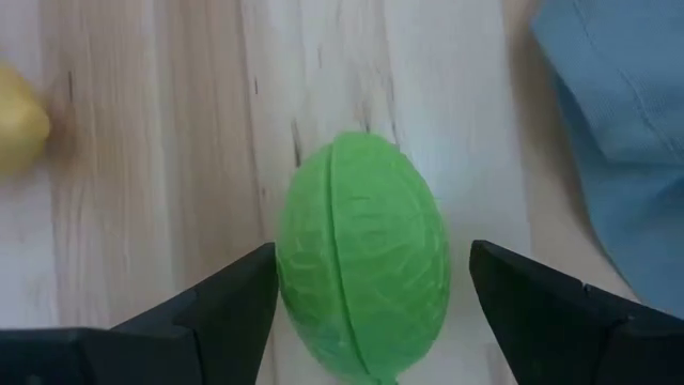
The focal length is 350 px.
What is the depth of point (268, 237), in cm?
12.6
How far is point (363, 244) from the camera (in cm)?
8.5
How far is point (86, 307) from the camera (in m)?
0.126
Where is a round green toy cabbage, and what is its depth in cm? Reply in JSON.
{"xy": [363, 251], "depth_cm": 8.5}
